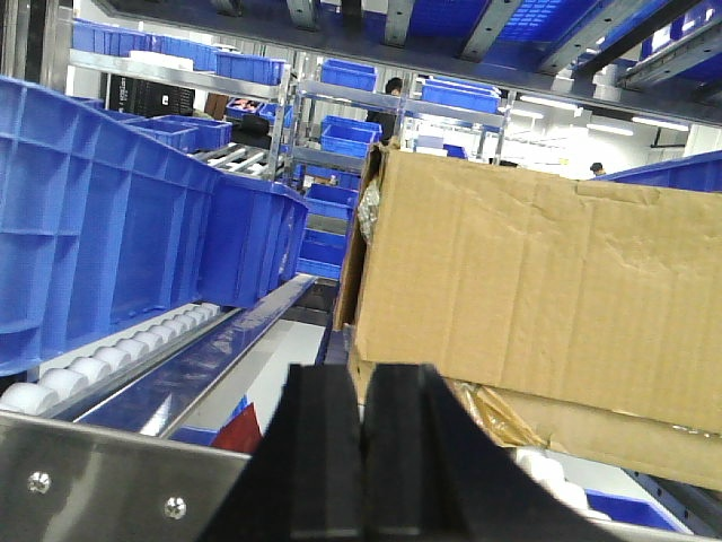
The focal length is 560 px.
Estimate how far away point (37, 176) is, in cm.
36.1
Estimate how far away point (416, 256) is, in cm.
45.2
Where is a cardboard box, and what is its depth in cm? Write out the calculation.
Location: (565, 294)
Opposite edges: (527, 415), (559, 177)
Size in the image = sqrt((559 - 527)**2 + (415 - 177)**2) = 240 px
Actual size ~ 19.1 cm
Distance = focal length * actual size / size in the image = 560 * 19.1 / 240 = 44.6 cm
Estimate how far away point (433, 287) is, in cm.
45.1
